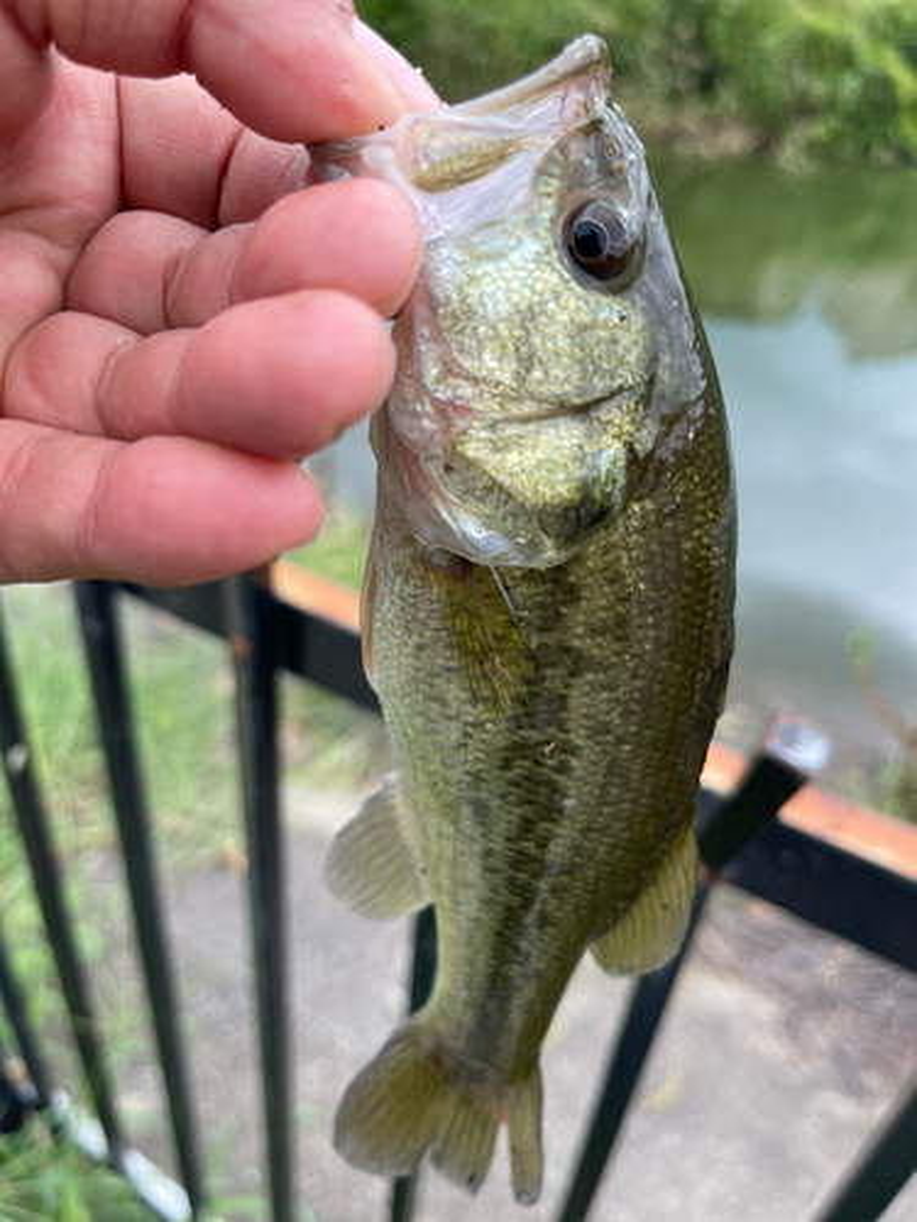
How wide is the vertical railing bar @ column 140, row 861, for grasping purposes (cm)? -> Maybe 1.7 centimetres.
